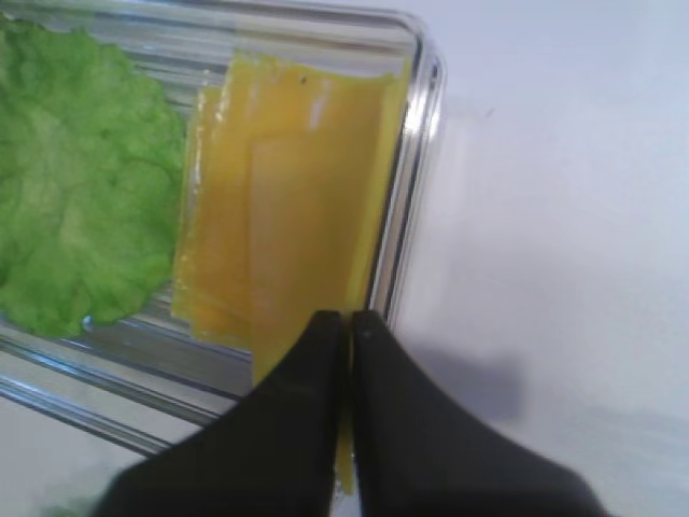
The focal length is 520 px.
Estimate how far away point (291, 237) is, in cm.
16.0
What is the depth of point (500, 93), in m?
0.185
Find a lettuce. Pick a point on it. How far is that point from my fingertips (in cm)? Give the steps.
Where the fingertips would meet: pixel (345, 350), depth ≈ 12.2 cm
Lettuce: pixel (92, 135), depth ≈ 20.2 cm
Ahead = object depth - fingertip depth = 20.2 - 12.2 = 8.0 cm
Right of the fingertips ≈ -9.7 cm
Down from the fingertips ≈ -6.6 cm
Straight-line distance = √(ahead² + right² + down²) = √(8.0² + (-9.7)² + (-6.6)²) = 14.2 cm
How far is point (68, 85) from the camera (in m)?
0.203
